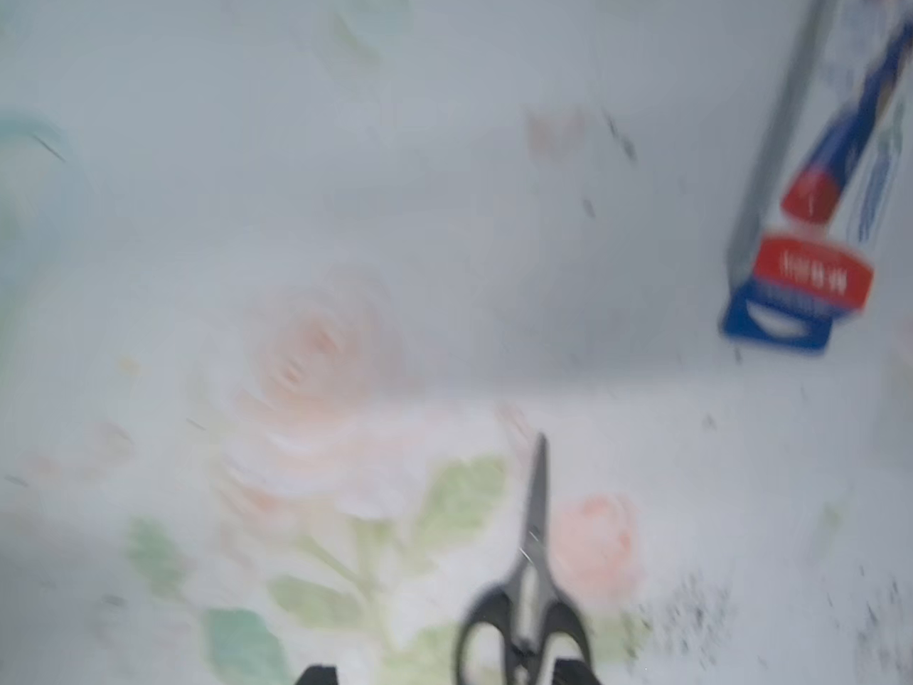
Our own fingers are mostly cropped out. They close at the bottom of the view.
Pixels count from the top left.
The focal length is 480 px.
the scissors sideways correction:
Right: 28 mm.
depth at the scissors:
215 mm.
